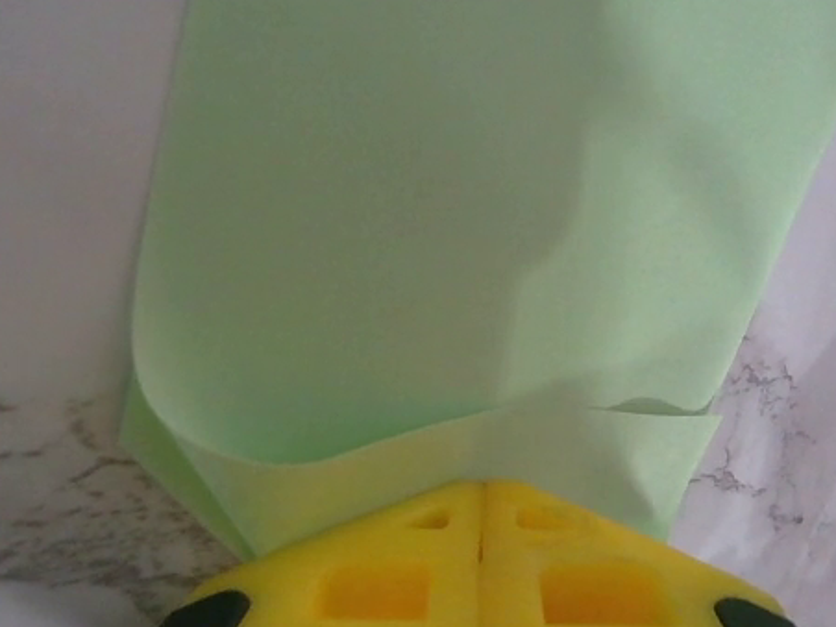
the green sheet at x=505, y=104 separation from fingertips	5.4 cm
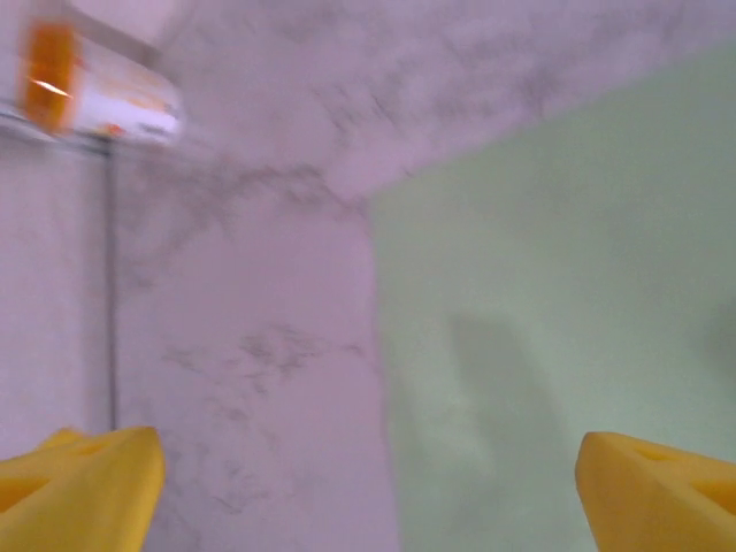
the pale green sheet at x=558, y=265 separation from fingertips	11.5 cm
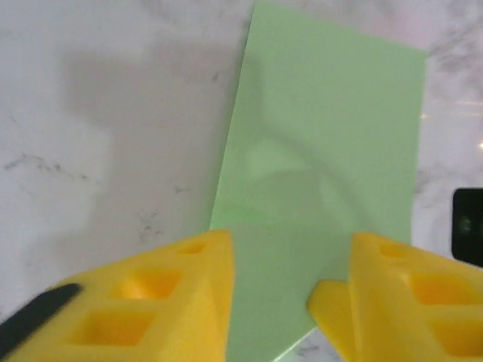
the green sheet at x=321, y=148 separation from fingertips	8.2 cm
